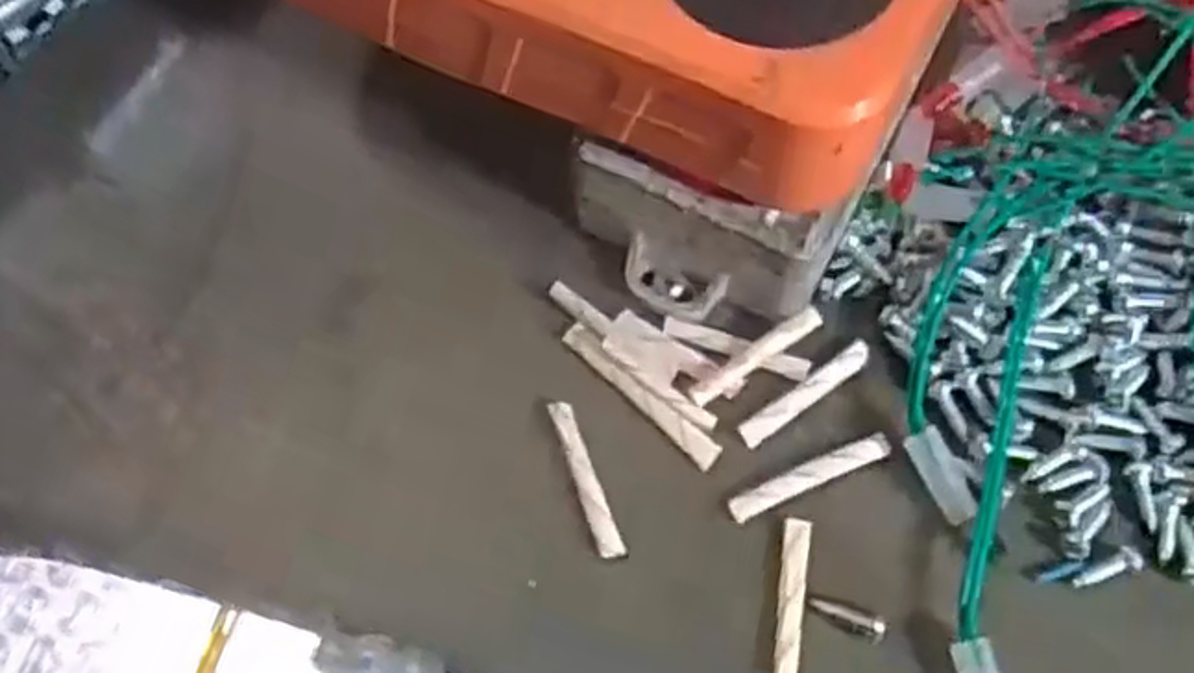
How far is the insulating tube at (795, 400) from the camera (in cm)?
22.7
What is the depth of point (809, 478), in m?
0.22
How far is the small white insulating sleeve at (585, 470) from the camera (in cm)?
22.1
